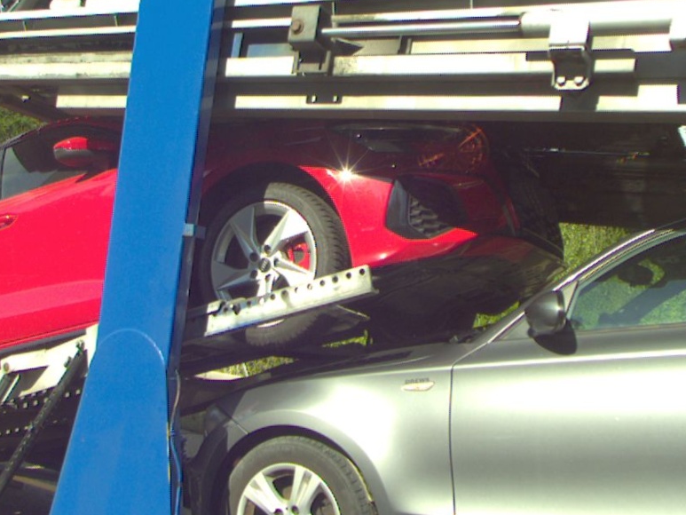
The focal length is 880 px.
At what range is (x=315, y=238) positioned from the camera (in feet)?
10.7

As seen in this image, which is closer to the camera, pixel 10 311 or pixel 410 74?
pixel 410 74

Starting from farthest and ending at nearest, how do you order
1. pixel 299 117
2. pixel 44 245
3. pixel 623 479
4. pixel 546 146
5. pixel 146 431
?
pixel 146 431 → pixel 44 245 → pixel 546 146 → pixel 299 117 → pixel 623 479

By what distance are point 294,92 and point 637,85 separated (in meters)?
1.13

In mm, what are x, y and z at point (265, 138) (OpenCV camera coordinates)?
(-303, -439, 3416)

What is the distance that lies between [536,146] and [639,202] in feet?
4.51

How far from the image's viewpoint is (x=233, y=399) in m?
3.11

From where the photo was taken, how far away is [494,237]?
3.17 metres

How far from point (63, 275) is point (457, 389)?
1920 mm

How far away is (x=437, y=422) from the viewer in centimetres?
293

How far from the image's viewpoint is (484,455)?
284cm

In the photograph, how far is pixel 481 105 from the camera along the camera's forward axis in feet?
9.19

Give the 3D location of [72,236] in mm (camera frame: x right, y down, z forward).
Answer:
(-1210, -91, 3839)

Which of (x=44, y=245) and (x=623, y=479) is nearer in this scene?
(x=623, y=479)

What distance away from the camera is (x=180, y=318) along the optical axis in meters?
2.99

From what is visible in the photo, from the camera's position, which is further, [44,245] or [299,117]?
[44,245]

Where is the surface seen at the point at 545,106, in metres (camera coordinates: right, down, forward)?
(0.60, -0.43, 2.73)

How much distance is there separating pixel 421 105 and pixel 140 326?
150 centimetres

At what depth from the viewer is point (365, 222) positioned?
3192 millimetres

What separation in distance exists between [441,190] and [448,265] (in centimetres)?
28

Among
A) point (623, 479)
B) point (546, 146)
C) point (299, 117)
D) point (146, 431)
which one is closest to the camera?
point (623, 479)

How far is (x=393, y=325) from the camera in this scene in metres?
3.27

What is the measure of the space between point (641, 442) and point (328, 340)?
3.58 feet
